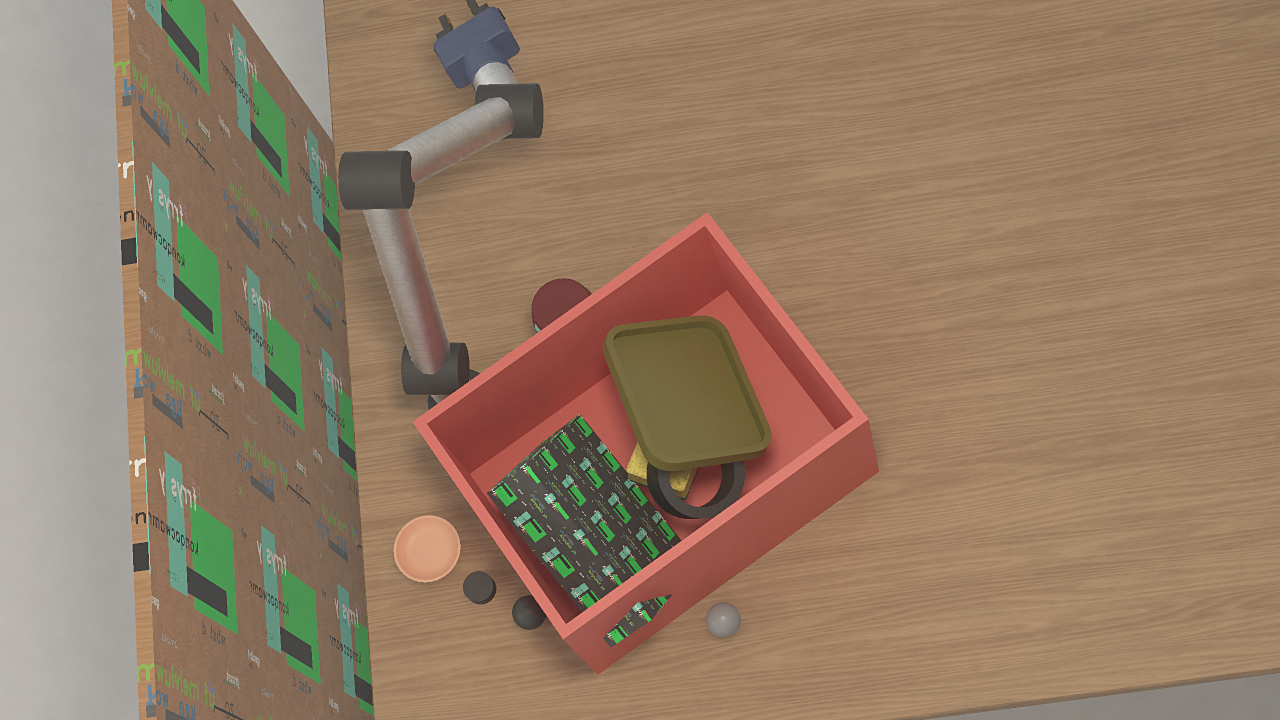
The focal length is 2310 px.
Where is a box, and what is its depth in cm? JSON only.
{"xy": [585, 520], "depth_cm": 251.2}
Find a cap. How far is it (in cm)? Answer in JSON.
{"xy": [479, 587], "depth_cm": 267.9}
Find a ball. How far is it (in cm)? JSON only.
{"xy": [723, 619], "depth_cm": 260.3}
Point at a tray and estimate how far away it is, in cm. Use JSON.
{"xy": [686, 392], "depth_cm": 256.2}
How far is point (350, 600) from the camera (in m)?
3.503
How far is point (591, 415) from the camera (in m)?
2.738
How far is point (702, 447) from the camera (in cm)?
252.2
